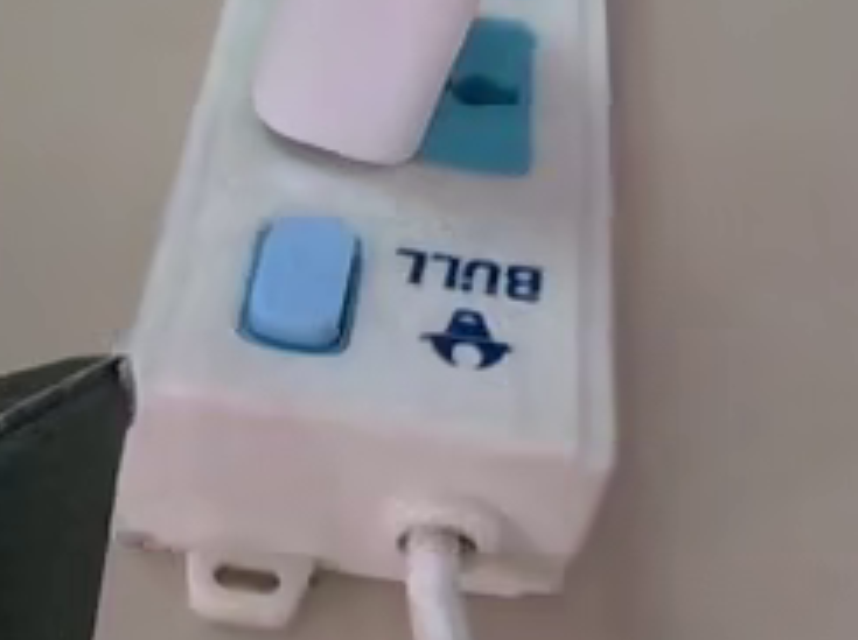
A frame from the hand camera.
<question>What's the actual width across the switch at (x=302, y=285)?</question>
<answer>1.3 cm.</answer>
